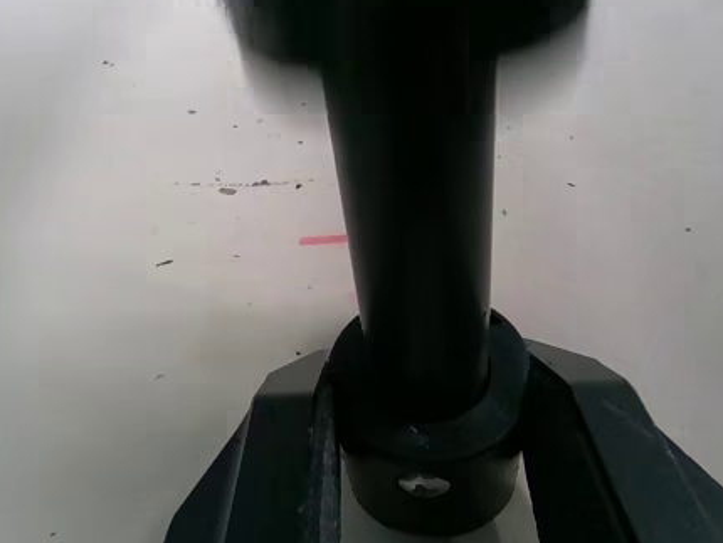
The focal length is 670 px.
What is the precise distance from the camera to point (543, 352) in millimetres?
87

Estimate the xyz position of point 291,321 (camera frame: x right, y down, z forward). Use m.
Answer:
(-0.013, 0.009, 0.119)

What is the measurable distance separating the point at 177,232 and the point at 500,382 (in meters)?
0.083

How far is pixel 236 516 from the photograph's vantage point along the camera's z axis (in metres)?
0.062

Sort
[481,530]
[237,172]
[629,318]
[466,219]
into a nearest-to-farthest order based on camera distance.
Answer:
[466,219], [481,530], [629,318], [237,172]

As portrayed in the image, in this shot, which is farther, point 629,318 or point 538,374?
point 629,318

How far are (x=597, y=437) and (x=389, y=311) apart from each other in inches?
0.99

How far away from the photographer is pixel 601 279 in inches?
4.82

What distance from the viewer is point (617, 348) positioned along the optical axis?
11.2cm

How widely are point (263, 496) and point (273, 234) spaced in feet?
0.261

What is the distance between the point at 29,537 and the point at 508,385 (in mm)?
73

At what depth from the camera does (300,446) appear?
0.069 metres

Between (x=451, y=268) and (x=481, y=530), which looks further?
(x=481, y=530)

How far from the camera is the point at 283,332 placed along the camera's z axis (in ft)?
0.386

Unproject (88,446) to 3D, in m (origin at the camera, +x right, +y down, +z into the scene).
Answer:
(-0.044, 0.028, 0.105)

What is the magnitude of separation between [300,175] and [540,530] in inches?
3.69

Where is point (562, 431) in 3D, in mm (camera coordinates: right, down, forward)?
(22, 18, 73)

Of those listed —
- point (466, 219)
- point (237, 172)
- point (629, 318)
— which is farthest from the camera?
point (237, 172)

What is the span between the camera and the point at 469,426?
0.079 meters

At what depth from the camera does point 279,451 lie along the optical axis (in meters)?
0.068

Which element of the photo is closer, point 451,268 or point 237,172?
point 451,268

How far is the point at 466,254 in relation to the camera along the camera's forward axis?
2.64 inches

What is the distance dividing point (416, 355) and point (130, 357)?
0.064 meters
